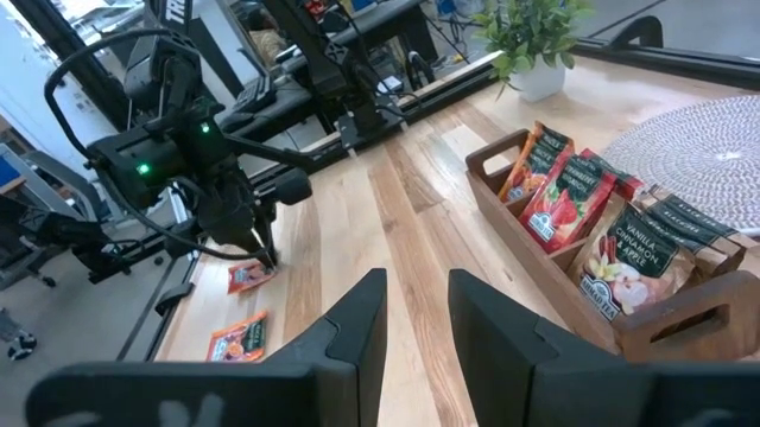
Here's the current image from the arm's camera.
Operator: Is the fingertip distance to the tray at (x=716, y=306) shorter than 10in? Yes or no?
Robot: Yes
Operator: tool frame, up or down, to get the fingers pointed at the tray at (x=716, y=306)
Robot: Down
